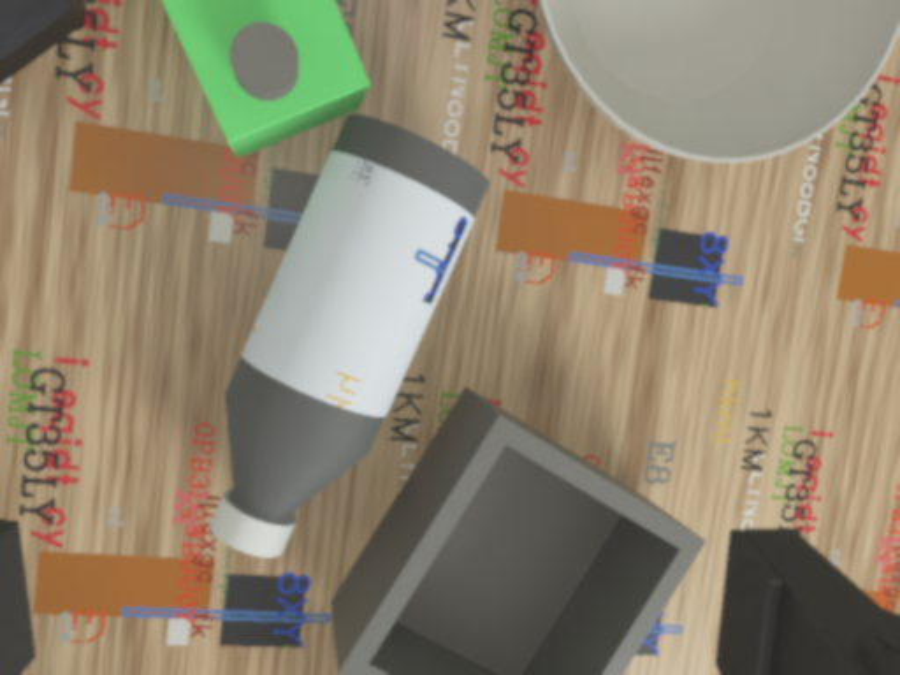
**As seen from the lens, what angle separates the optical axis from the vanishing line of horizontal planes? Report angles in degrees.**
76

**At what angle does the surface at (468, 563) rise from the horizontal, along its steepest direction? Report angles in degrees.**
0

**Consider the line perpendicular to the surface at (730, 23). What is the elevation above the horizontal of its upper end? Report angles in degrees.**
90

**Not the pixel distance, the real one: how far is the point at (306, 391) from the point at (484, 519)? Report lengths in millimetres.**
117

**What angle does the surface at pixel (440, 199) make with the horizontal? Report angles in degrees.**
22

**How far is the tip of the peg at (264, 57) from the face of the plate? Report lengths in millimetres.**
16

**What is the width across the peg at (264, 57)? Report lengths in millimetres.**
22

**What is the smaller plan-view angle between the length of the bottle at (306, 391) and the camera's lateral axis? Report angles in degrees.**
65

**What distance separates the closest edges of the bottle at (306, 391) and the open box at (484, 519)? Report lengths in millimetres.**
29

